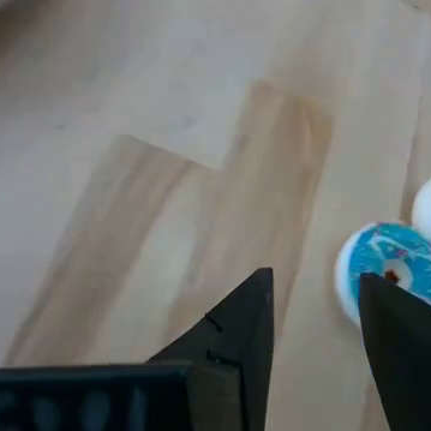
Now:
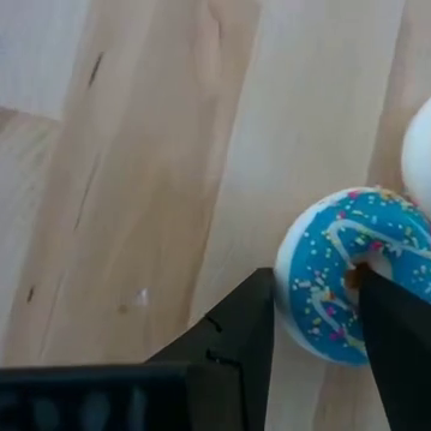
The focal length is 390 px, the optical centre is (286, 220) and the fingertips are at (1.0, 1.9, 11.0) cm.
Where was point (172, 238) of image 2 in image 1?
[281, 246]
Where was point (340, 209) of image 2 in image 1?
[376, 230]
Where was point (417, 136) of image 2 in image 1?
[422, 202]
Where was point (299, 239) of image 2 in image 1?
[353, 246]
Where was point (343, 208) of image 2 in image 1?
[378, 229]
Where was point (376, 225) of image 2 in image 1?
[398, 239]
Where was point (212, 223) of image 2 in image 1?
[305, 240]
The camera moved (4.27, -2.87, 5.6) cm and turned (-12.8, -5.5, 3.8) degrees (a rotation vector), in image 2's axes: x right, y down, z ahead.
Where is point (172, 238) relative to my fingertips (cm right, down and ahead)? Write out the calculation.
In image 1: (281, 246)
Lens distortion: small
With the camera's turn undone = (281, 246) rotated by (12.8, 5.5, -3.8) degrees = (318, 157)
Shift in x = 318 − 172 = 146 px
Pixels from centre = 318 − 286 = 32 px
Depth = (focal length × move right − pixels from centre × move ahead) ÷ shift = (390 × 4.27 − 32 × 5.6) ÷ 146 = (1665.3 − 179.2) ÷ 146 = 1486.1 ÷ 146 = 10.2 cm
Right of the camera = (x − centre x) × depth ÷ focal length = (172 − 286) × 10.2 ÷ 390 = -3.0 cm
Down from the camera = (y − centre y) × depth ÷ focal length = (238 − 220) × 10.2 ÷ 390 = 0.5 cm
Offset = (right, down, depth) − fingertips = (-3.0, 0.5, 10.2) − (1.0, 1.9, 11.0) = (-4.0, -1.4, -0.8) cm
Between the fingers? maybe
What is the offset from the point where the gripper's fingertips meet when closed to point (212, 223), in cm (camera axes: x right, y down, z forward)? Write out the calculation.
In image 1: (305, 240)
Lens distortion: small
With the camera's turn undone = (305, 240) rotated by (12.8, 5.5, -3.8) degrees = (342, 149)
Shift in x = 342 − 212 = 130 px
Pixels from centre = 342 − 286 = 56 px
Depth = (focal length × move right − pixels from centre × move ahead) ÷ shift = (390 × 4.27 − 56 × 5.6) ÷ 130 = (1665.3 − 313.6) ÷ 130 = 1351.7 ÷ 130 = 10.4 cm
Right of the camera = (x − centre x) × depth ÷ focal length = (212 − 286) × 10.4 ÷ 390 = -2.0 cm
Down from the camera = (y − centre y) × depth ÷ focal length = (223 − 220) × 10.4 ÷ 390 = 0.1 cm
Offset = (right, down, depth) − fingertips = (-2.0, 0.1, 10.4) − (1.0, 1.9, 11.0) = (-3.0, -1.8, -0.6) cm
Between the fingers? no
